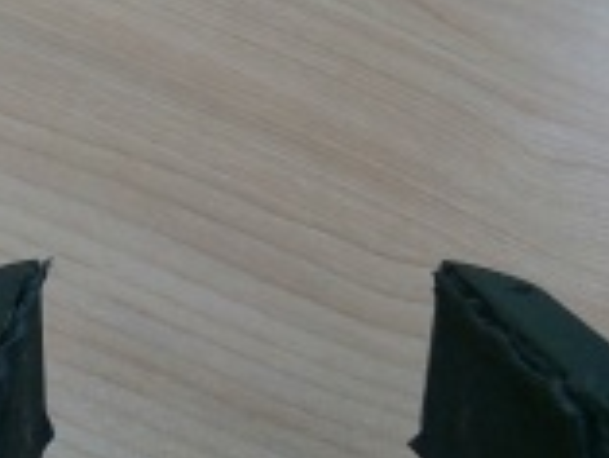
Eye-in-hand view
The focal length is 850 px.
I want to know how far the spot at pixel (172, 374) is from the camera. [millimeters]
about 153 mm
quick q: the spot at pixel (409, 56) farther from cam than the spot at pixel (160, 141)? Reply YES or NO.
YES
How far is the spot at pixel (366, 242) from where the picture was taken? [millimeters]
about 186 mm
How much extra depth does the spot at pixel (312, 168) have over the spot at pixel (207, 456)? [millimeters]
about 52 mm
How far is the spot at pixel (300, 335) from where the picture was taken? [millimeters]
about 166 mm
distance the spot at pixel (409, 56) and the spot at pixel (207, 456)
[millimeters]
about 130 mm
